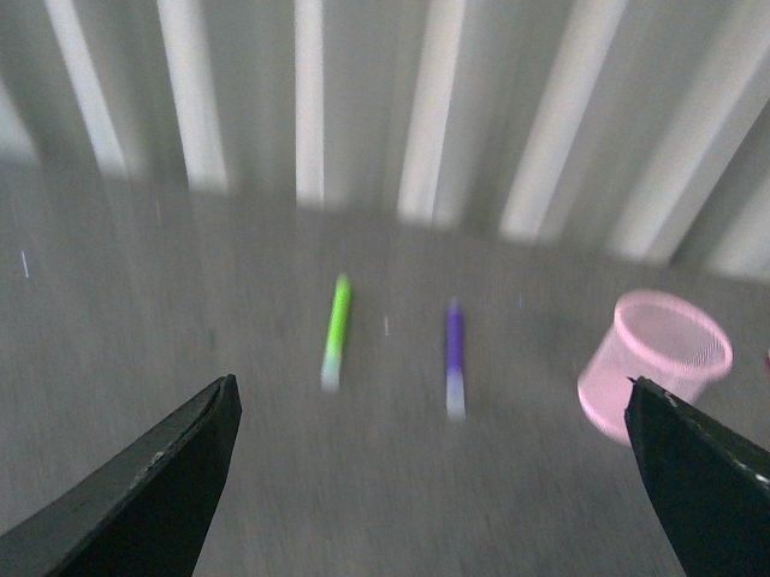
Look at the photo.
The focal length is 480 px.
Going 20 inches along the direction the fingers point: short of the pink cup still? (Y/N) N
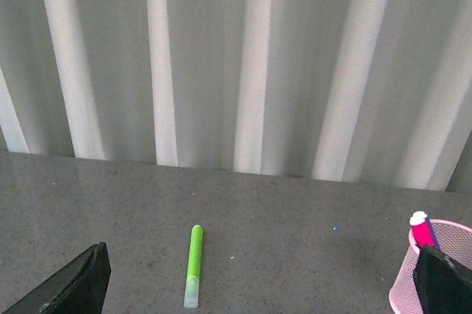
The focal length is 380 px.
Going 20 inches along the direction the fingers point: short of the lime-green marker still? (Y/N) N
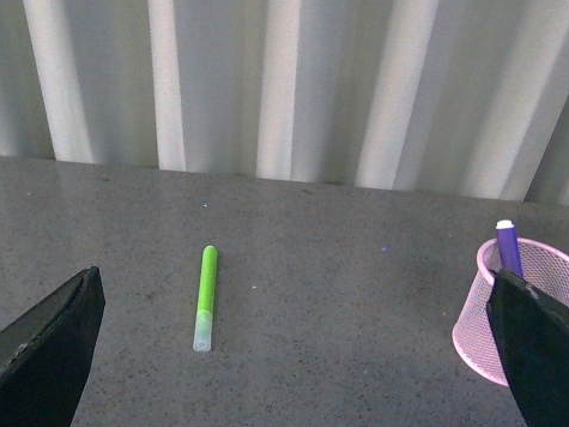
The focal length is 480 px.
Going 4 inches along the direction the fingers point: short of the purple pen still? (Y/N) Y
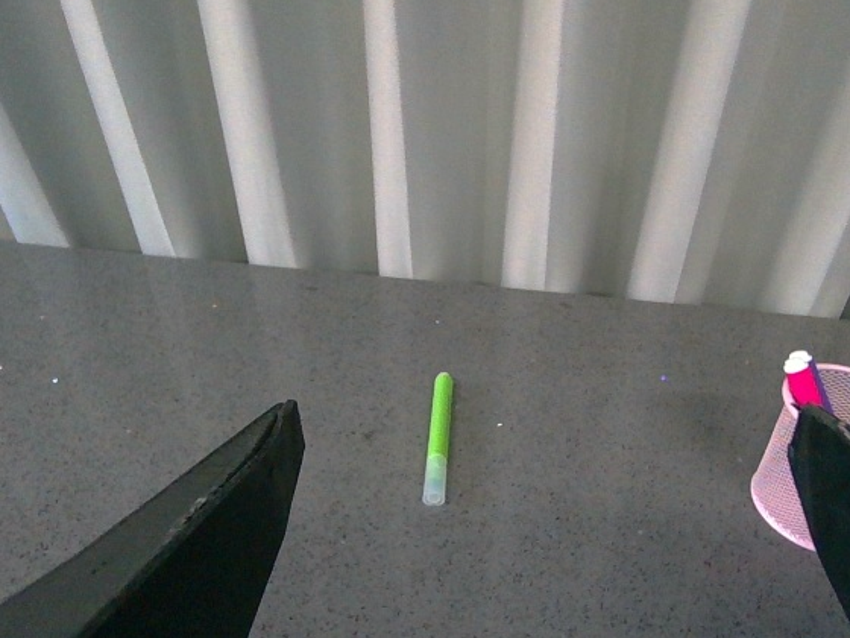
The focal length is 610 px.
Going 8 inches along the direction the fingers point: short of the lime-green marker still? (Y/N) Y
